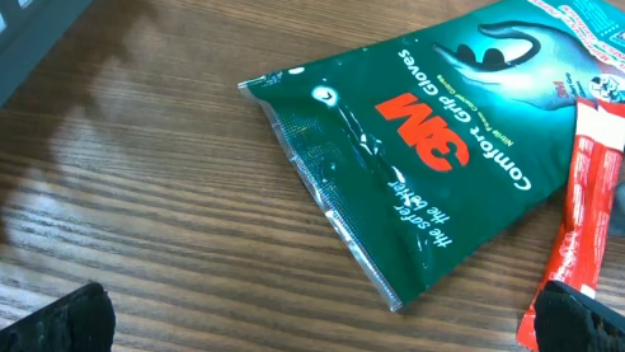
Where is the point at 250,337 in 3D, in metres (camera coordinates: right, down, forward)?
(-0.026, 0.067, 0.175)

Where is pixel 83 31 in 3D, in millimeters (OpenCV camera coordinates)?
(-127, -80, 228)

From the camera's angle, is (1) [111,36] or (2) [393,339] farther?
(1) [111,36]

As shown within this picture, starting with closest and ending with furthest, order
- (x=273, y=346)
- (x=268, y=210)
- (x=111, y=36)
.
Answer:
(x=273, y=346) → (x=268, y=210) → (x=111, y=36)

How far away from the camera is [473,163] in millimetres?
217

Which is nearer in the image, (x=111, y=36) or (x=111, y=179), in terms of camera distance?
(x=111, y=179)

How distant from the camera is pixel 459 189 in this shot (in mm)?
207

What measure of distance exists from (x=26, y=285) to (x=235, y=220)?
8.5 cm

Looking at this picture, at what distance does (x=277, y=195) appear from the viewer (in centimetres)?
20.7

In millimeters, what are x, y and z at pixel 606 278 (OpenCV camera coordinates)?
(163, 57, 224)

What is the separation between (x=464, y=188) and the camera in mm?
208

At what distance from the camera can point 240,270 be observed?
186mm

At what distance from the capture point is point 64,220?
0.593ft

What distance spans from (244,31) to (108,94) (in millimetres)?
88

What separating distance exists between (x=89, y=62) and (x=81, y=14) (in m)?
0.036

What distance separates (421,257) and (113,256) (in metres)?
0.134

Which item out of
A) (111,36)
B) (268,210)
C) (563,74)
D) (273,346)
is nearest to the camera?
(273,346)

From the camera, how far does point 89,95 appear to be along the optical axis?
0.690ft

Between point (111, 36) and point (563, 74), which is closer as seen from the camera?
point (111, 36)

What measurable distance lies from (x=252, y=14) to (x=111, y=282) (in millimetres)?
177

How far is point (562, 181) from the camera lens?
0.219 metres

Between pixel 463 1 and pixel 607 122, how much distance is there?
0.146 meters

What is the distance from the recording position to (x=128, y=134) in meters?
0.205
